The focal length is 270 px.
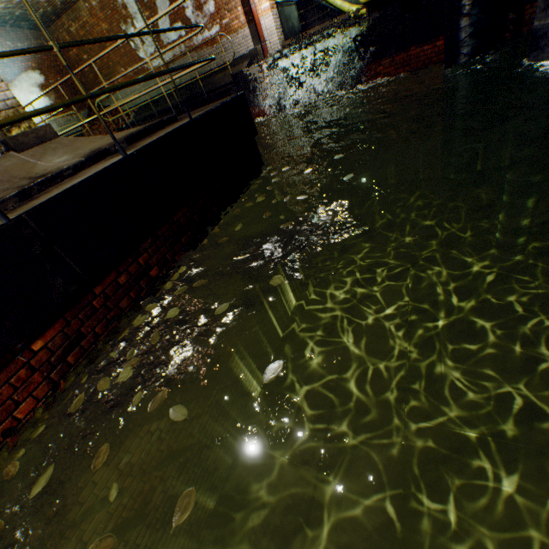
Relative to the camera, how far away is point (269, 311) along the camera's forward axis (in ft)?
17.9

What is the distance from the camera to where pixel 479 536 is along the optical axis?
11.9ft

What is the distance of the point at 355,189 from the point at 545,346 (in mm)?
6890

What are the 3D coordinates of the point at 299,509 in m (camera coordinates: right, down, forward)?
(0.37, 3.46, 4.04)

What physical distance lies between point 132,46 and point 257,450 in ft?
50.3

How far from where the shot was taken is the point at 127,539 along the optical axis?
111 inches

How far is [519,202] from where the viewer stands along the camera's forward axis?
5.79 m

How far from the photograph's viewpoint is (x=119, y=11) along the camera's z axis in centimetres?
1076

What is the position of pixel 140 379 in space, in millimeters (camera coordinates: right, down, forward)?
(-1446, 1132, 2957)

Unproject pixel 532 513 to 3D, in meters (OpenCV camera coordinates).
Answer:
(3.39, 3.14, 3.61)

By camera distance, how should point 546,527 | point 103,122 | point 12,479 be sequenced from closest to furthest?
point 12,479
point 103,122
point 546,527

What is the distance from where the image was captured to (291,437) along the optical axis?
15.5 ft

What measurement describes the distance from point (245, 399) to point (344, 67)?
28.7ft

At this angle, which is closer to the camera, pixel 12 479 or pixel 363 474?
pixel 12 479

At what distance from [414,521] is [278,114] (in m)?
10.4

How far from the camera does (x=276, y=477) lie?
14.2 feet

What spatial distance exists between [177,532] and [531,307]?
7396 millimetres

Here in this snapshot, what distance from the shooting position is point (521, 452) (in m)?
4.00

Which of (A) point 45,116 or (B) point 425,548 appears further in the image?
(A) point 45,116

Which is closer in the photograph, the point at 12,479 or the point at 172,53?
the point at 12,479

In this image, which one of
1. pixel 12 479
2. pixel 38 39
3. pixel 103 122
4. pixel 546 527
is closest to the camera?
pixel 12 479

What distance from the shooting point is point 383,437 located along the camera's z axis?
15.1ft

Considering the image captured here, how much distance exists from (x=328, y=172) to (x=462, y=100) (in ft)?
14.4
